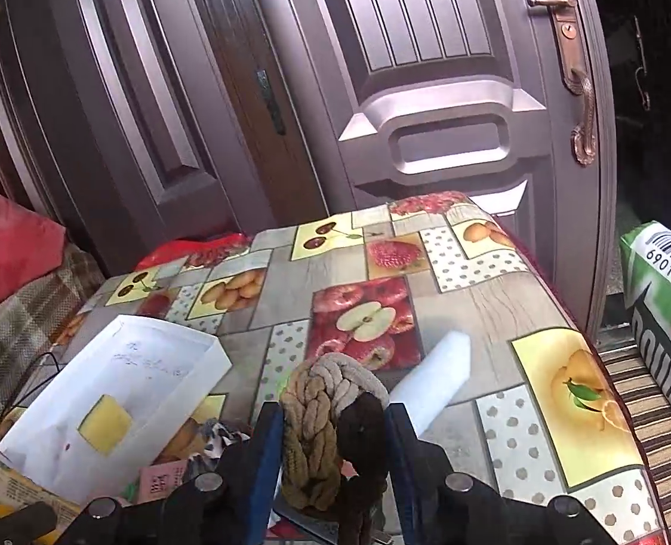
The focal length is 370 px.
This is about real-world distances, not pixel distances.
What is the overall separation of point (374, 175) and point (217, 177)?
0.403 meters

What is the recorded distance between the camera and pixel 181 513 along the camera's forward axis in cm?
5.7

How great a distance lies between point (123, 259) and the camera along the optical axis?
37.41 inches

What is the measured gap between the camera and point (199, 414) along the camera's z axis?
347 mm

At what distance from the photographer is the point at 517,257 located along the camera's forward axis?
0.431m

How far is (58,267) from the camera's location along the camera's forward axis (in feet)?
2.255

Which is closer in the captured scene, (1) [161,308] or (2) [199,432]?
(2) [199,432]

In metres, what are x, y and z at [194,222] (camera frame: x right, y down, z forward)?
(-0.398, -0.148, 0.993)

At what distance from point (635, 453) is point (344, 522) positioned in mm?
242

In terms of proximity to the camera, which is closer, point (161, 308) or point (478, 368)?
point (478, 368)

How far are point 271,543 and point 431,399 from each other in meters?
0.165

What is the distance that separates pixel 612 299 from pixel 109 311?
1749mm

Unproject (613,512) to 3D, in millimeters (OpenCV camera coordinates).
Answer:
(186, 149, 149)

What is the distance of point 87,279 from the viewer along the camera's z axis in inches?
30.75

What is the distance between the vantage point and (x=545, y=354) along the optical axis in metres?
0.285

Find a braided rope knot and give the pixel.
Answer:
[316,429]

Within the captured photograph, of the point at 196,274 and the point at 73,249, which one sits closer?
the point at 196,274

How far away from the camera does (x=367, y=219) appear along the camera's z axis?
63.1cm
